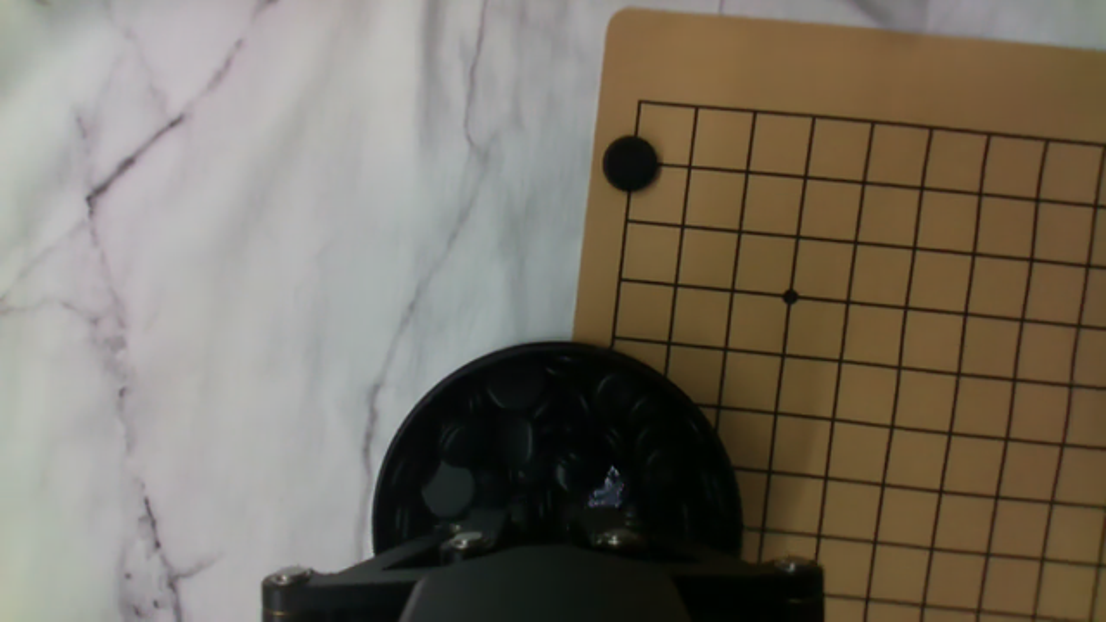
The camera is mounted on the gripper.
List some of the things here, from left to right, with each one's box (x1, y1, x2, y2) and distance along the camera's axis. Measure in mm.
black round bowl: [373, 342, 743, 553]; 275 mm
wooden go board: [575, 10, 1106, 622]; 307 mm
black go stone: [603, 136, 660, 192]; 306 mm

